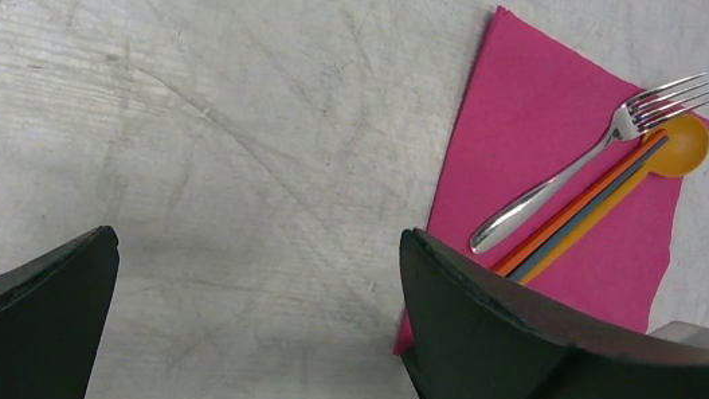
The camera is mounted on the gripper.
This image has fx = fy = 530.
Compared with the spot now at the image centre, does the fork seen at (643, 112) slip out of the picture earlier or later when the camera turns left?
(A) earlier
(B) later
A

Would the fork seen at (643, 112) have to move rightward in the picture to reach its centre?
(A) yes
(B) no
B

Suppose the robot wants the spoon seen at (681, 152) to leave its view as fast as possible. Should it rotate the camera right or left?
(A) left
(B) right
A

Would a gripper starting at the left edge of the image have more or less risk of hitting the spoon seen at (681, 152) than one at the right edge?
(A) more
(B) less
B

